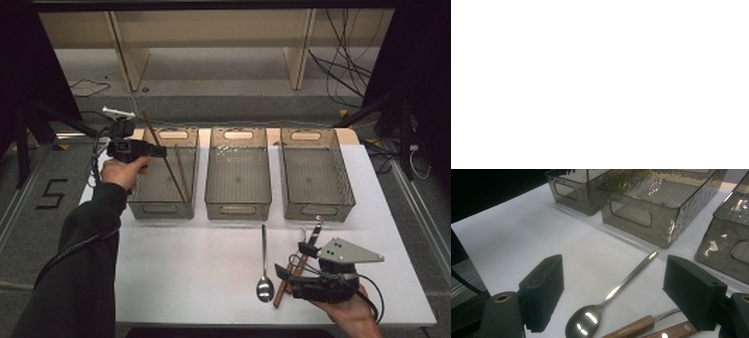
Question: I want to know how far the surface at [546, 229] is from the camera. Answer in millimetres. Roughly is fine. Format: JSON
Answer: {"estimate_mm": 342}

Question: Distance of the steel spoon near [606, 299] from the lens (millimetres)? Roughly is fine. Format: JSON
Answer: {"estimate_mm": 206}

Question: How far does the surface at [622, 294] lie from the point of view of this shot (millimetres)? Roughly is fine. Format: JSON
Answer: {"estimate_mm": 209}

Question: please estimate depth for the surface at [665, 302]
Answer in millimetres. Roughly is fine. Format: JSON
Answer: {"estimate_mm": 193}

Question: Looking at this photo, what's the depth of the surface at [565, 184] (millimetres)? Roughly is fine. Format: JSON
Answer: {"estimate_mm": 340}

Question: How far does the surface at [684, 293] lie from the point of view of this shot (millimetres)? Roughly is fine. Format: JSON
Answer: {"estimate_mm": 82}

